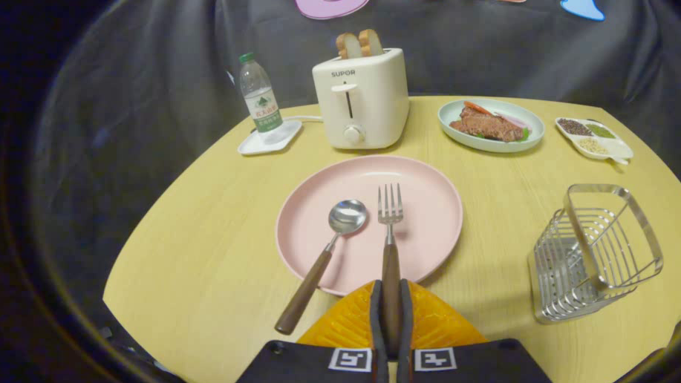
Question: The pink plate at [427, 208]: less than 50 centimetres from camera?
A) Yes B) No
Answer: A

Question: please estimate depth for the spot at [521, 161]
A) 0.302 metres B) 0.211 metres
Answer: A

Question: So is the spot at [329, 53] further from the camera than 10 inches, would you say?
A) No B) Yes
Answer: B

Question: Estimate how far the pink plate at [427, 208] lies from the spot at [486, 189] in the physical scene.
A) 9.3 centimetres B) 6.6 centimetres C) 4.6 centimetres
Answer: A

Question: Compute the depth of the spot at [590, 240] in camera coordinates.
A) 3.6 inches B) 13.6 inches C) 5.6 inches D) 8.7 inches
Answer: C

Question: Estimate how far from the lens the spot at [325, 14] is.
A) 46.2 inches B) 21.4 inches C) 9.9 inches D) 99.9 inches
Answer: B

